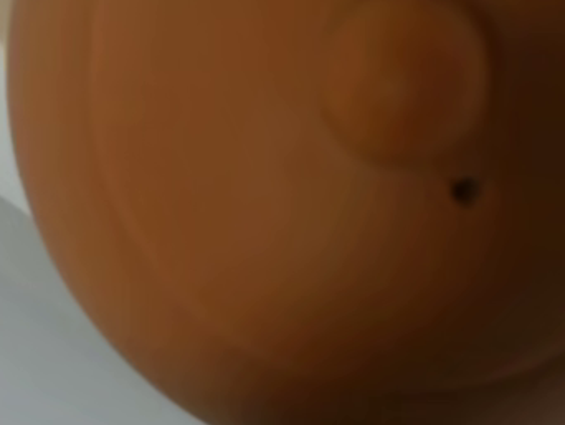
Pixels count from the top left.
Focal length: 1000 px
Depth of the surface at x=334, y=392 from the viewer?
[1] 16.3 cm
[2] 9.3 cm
[2] 9.3 cm
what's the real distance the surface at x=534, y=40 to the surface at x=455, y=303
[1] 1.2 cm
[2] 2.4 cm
[2] 2.4 cm
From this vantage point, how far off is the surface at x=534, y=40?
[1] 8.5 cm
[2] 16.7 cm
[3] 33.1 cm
[1] 8.5 cm
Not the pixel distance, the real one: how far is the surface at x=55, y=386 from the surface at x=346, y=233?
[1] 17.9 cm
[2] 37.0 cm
[2] 37.0 cm
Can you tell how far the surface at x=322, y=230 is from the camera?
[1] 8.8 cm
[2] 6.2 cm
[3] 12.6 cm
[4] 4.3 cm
[1] 8.8 cm
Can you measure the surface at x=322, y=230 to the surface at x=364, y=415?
1.9 cm.
